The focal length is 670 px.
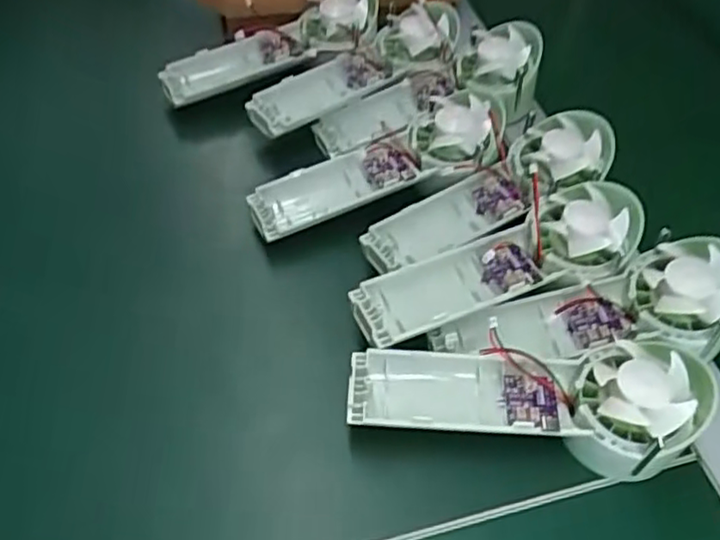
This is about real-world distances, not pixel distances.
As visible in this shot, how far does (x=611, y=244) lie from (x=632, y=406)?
0.099 meters

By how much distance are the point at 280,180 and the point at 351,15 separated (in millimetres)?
147

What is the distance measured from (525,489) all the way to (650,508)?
6.5 centimetres

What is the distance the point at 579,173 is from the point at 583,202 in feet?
0.093

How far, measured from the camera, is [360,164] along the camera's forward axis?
1.434 feet

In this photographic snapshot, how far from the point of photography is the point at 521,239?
1.315 ft

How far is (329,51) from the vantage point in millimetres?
504

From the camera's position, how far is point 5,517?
137.6cm

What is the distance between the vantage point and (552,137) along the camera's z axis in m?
0.432

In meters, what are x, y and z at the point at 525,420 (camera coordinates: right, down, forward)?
(0.081, 0.074, 0.329)

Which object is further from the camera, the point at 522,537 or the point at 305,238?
the point at 305,238

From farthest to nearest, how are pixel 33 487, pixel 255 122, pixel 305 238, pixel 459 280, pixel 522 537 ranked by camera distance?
pixel 33 487
pixel 255 122
pixel 305 238
pixel 459 280
pixel 522 537

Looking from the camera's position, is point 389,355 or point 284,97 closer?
point 389,355

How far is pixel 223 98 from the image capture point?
493mm

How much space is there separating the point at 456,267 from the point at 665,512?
166mm

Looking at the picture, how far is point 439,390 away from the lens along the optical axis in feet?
1.163

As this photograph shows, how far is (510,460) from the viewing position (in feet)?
1.126

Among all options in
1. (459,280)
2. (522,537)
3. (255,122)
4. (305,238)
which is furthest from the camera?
(255,122)

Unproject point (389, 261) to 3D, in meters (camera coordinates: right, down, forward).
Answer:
(0.017, -0.005, 0.398)

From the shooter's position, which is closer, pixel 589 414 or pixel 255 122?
pixel 589 414

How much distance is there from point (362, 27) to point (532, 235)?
0.226 meters

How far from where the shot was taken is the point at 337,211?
42.9 cm

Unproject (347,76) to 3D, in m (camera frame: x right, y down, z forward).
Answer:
(-0.010, -0.145, 0.505)
